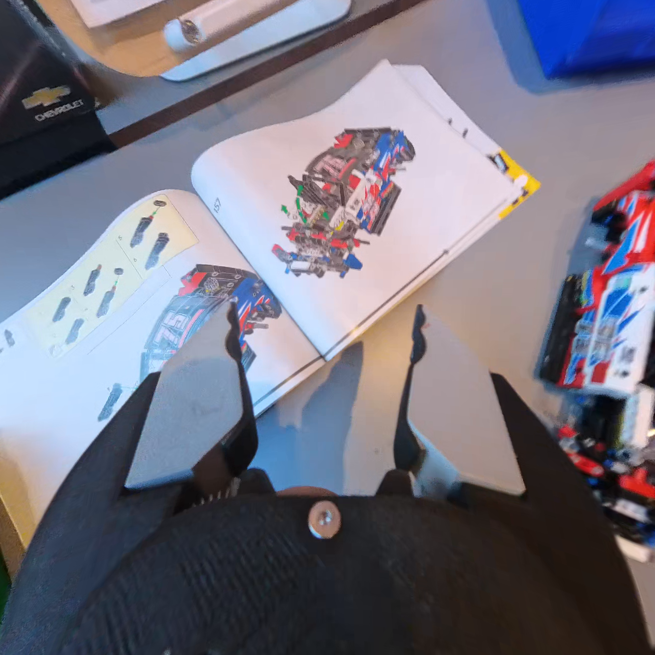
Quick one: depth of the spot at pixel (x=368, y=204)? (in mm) Estimated at 249 mm.
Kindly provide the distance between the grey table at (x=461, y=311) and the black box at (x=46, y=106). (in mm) Around 434 mm, point to point.
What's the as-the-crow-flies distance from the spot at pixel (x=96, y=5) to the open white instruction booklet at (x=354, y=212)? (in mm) Roughly 219 mm in a straight line.
